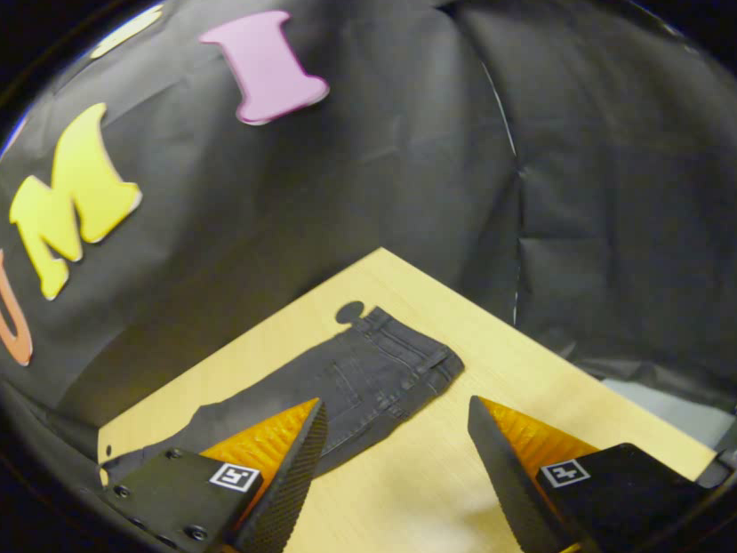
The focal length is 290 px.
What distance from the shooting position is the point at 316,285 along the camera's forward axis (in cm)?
54.7

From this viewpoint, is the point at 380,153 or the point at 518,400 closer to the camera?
the point at 518,400

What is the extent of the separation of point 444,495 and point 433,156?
24.36 inches

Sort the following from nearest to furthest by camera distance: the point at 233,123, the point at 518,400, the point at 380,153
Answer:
the point at 518,400, the point at 233,123, the point at 380,153

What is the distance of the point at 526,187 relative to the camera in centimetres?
59.6

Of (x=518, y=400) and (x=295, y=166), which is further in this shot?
(x=295, y=166)

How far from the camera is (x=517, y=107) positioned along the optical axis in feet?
1.533

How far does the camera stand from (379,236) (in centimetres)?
56.0

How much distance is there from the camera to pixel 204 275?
0.432 m

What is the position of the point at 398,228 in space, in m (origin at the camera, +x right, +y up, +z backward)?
(0.061, 0.113, -0.572)

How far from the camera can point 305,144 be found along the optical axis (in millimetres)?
430

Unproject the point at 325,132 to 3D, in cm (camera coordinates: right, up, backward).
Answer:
(-8.0, 28.5, -43.7)

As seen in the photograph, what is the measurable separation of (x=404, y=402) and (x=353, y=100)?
0.540 metres

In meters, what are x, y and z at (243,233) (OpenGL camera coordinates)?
(-0.210, 0.082, -0.437)

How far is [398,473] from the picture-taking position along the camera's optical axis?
0.199m

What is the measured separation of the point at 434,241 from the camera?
24.33 inches

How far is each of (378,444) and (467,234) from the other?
553 mm

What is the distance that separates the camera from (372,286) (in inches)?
18.53

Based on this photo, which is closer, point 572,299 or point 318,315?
point 318,315

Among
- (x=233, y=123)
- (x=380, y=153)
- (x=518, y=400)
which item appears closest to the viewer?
(x=518, y=400)

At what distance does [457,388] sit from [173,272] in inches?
18.27

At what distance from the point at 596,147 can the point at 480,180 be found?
0.984 feet

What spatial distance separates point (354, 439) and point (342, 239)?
0.393 meters
